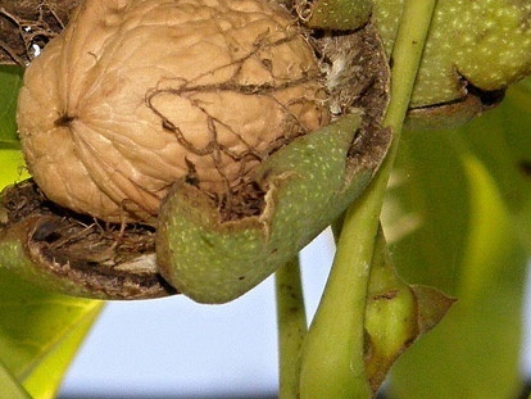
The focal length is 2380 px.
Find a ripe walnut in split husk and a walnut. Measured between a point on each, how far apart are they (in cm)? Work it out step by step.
Ripe walnut in split husk: at (164, 66), depth ~ 30.6 cm
Walnut: at (166, 91), depth ~ 30.5 cm
Difference in the image plane ~ 0.3 cm
Depth difference = 30.6 - 30.5 = 0.1 cm
Straight-line distance = sqrt(difference in the image plane**2 + depth difference**2) = sqrt(0.3**2 + 0.1**2) = 0.3 cm
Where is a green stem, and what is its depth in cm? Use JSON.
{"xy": [353, 262], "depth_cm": 29.8}
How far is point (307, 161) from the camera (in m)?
0.28
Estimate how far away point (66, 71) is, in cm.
30.7
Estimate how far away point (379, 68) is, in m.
0.30
